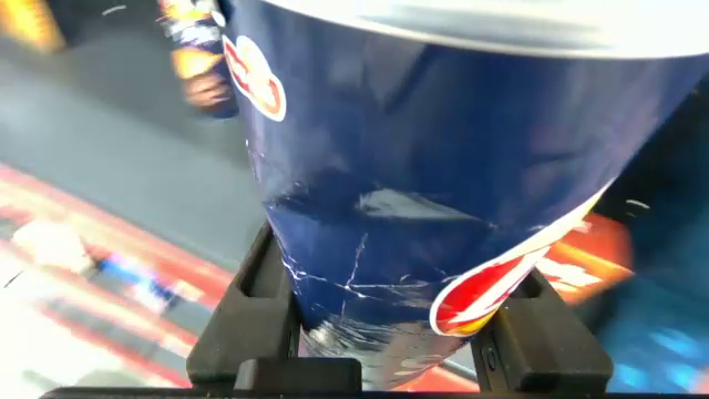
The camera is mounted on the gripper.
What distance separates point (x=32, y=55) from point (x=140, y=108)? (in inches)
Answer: 7.2 in or so.
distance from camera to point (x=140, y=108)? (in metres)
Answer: Somewhere near 0.465 m.
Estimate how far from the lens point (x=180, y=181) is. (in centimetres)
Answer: That's 41.0 cm.
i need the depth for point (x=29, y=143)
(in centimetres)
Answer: It's 40.5 cm away.
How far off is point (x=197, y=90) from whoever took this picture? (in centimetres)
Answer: Point (x=197, y=90) sits about 43.9 cm away.
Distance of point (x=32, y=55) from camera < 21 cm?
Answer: No
